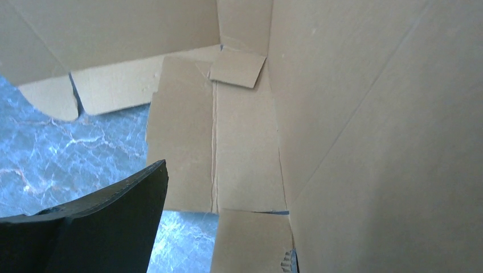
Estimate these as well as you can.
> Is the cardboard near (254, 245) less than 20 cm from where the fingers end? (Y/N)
Y
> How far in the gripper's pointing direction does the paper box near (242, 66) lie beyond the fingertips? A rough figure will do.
Approx. 0.16 m
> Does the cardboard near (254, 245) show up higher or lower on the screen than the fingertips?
Lower
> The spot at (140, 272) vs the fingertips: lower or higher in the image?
Lower
